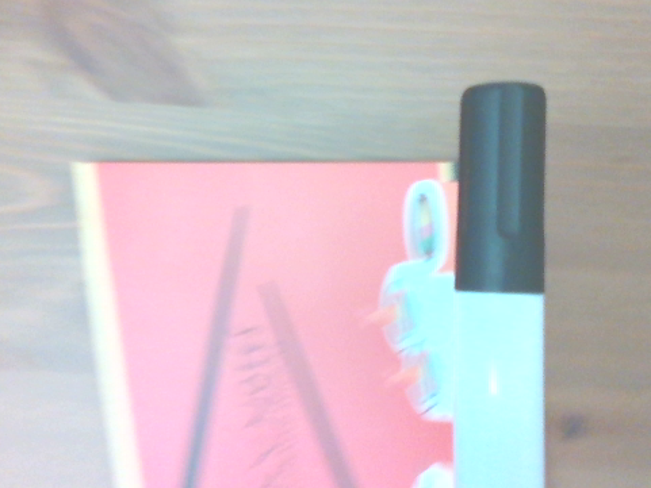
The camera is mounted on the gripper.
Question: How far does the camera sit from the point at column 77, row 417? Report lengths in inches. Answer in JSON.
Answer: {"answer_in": 10.5}

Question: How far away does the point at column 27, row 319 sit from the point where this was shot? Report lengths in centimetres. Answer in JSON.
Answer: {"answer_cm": 26.2}

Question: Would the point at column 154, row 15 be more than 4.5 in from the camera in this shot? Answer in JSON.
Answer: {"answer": true}

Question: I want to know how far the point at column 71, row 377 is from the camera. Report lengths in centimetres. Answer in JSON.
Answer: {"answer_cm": 26.5}

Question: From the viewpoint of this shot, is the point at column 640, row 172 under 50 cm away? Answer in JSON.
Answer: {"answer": true}

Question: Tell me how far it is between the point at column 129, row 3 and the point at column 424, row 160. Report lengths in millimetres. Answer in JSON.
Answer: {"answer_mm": 102}

